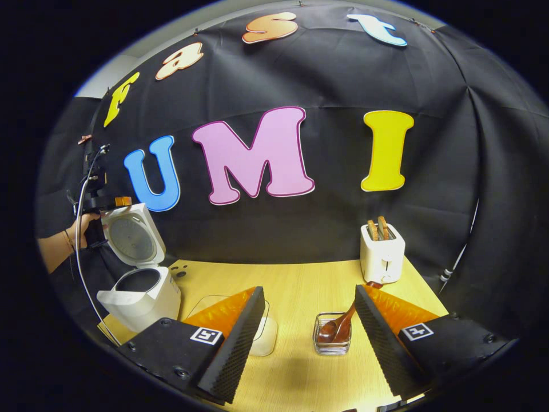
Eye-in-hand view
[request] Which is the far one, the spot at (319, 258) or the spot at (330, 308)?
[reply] spot at (319, 258)
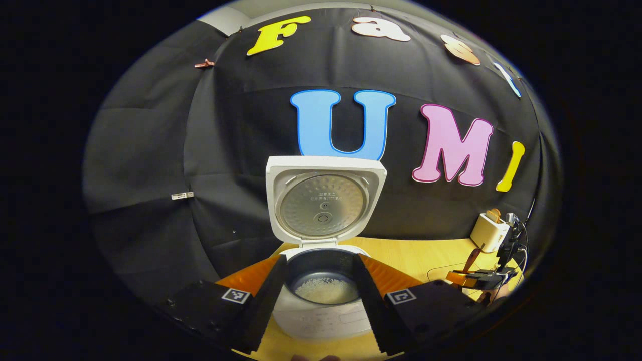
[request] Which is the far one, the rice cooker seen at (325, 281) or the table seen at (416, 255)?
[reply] table
